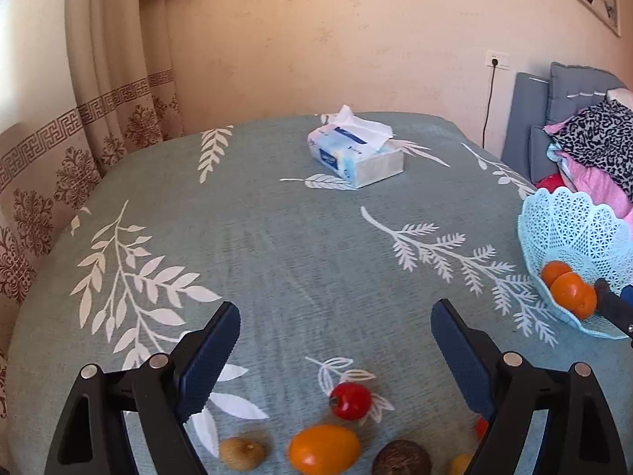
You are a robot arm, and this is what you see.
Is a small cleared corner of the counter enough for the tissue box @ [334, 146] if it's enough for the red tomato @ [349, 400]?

No

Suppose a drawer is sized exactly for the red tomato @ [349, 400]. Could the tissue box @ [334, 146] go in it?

No

